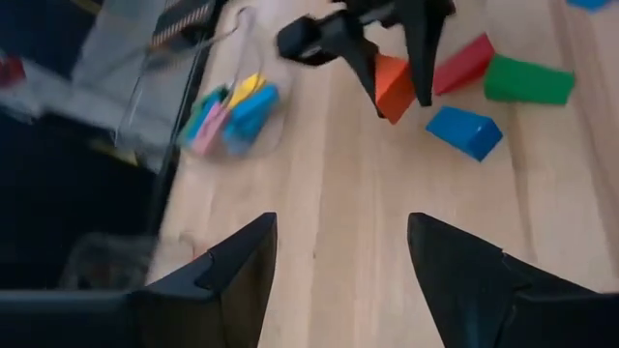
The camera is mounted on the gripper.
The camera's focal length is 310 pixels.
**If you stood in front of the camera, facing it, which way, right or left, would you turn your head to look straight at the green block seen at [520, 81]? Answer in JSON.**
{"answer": "left"}

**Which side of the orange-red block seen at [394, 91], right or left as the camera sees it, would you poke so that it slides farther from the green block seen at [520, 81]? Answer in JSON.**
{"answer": "right"}

